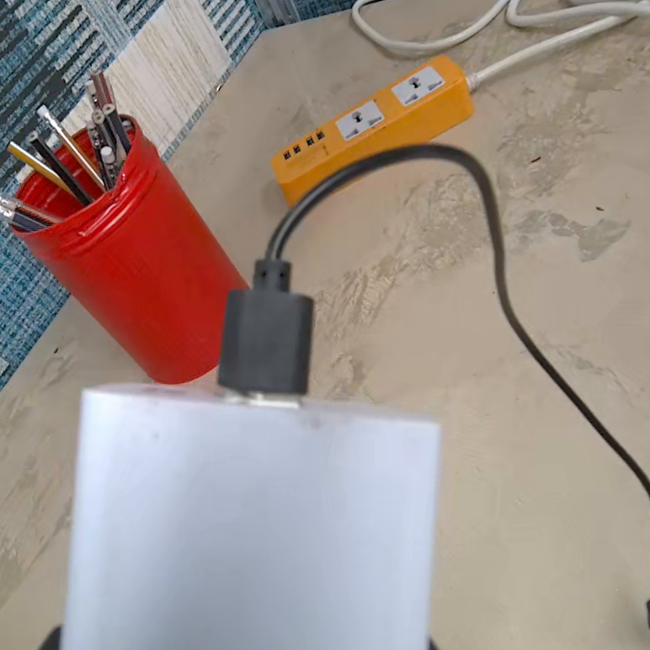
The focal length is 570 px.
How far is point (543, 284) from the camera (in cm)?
32.5
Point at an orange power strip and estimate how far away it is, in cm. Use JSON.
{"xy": [421, 106], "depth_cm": 43.5}
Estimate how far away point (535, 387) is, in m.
0.292
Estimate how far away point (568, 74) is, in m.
0.415
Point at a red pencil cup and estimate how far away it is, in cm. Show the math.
Position in the image: (135, 257)
Opposite edges: (80, 300), (199, 216)
Size in pixels = sqrt((199 - 80)^2 + (300 - 216)^2) = 146 px
True size: about 9.4 cm
Depth = focal length * true size / size in pixels = 570 * 9.4 / 146 = 36.7 cm
